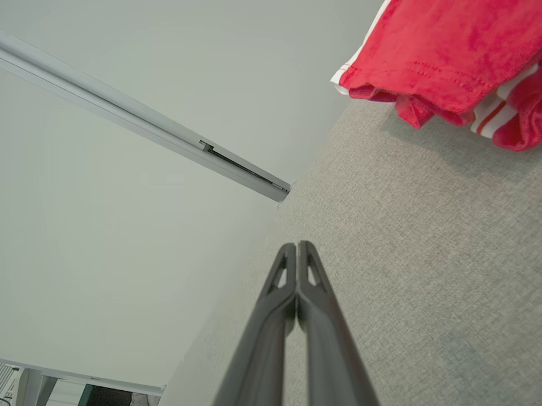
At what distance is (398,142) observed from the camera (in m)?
0.26

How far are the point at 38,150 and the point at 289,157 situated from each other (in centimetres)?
60.6

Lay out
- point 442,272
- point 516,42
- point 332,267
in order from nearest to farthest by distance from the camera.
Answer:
point 516,42 < point 442,272 < point 332,267

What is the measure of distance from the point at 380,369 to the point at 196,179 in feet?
2.26

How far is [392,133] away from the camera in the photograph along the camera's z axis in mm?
280

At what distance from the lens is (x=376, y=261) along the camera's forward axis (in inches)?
8.24

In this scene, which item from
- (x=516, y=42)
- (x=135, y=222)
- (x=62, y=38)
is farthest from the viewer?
(x=135, y=222)

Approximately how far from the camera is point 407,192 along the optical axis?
218mm

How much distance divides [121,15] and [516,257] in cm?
76.7

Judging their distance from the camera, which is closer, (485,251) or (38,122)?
(485,251)

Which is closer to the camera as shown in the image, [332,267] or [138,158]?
[332,267]

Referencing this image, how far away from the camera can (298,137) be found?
29.05 inches

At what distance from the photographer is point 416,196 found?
0.21 metres

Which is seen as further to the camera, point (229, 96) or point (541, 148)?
point (229, 96)

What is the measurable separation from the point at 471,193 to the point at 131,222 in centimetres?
82.3

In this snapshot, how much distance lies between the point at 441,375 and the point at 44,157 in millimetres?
882

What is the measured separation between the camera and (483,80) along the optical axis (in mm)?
131

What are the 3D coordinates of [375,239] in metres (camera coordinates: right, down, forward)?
(0.087, 0.030, 0.224)

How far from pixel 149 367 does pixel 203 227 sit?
65.2 centimetres

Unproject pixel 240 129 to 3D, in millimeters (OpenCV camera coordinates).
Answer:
(-76, -185, 729)

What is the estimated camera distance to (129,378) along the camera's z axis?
1.06m

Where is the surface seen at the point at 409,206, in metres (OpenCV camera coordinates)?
(0.107, 0.003, 0.208)

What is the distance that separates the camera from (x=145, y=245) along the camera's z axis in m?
0.84
